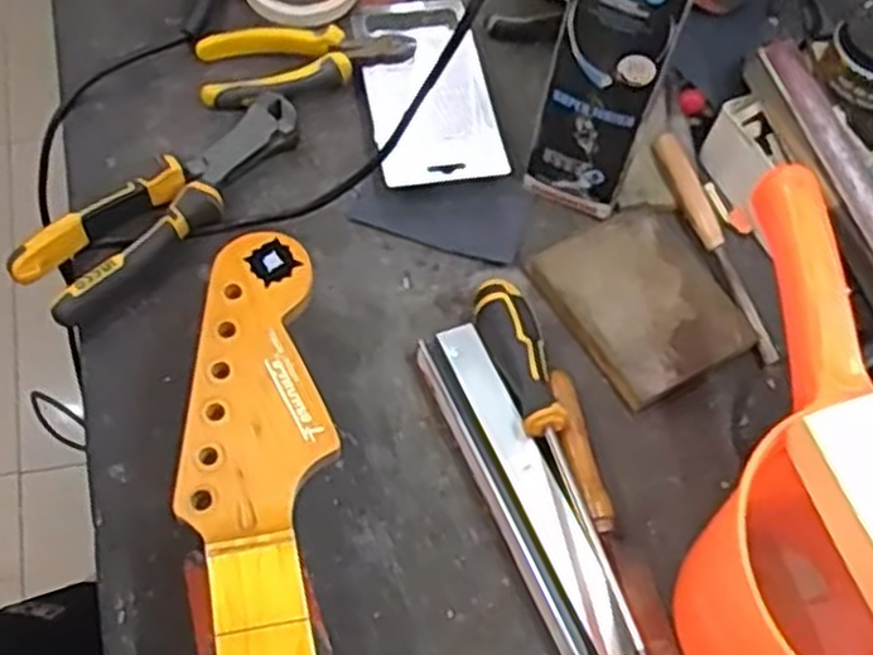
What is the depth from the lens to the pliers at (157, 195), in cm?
59.1
